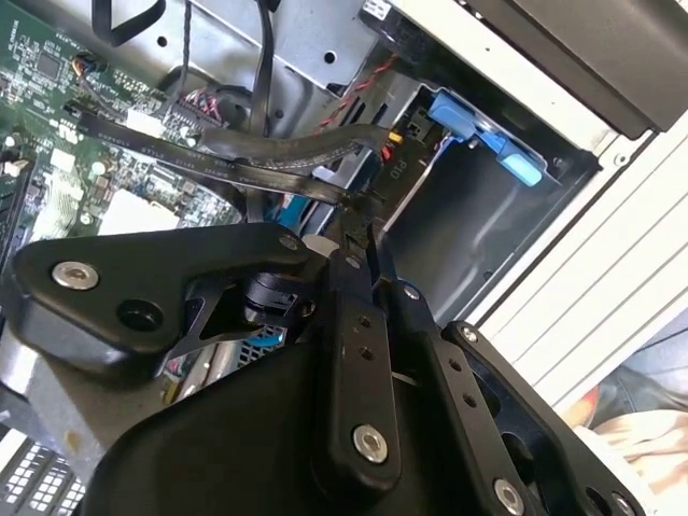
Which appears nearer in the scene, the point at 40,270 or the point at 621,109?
the point at 40,270

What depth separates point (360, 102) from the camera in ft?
0.699

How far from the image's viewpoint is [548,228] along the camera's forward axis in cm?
15.7

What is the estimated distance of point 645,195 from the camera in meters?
0.334

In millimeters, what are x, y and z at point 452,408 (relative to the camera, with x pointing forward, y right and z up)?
(77, 20, -27)

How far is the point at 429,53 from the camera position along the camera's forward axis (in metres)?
0.150

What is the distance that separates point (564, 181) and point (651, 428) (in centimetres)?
67.2

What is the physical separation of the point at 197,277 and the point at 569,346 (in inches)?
16.18

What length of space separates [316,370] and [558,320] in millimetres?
368

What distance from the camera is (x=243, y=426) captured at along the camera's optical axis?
0.066m

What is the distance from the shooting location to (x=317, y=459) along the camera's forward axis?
6.4 cm

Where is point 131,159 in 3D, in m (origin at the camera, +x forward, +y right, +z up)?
(0.280, -0.141, 0.065)

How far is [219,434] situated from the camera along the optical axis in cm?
6.3

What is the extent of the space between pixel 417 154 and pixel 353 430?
0.339 feet

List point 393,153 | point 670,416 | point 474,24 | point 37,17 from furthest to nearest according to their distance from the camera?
point 670,416, point 37,17, point 393,153, point 474,24

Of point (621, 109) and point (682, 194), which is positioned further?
point (682, 194)

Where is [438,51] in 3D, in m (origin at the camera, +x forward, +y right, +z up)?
(0.146, 0.033, 0.072)

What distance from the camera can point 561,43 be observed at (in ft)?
0.406

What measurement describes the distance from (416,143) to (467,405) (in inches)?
3.65

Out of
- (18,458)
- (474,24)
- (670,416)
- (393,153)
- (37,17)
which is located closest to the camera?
(474,24)

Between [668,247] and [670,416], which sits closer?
[668,247]

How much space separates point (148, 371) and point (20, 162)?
27.9 centimetres

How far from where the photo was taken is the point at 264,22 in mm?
178
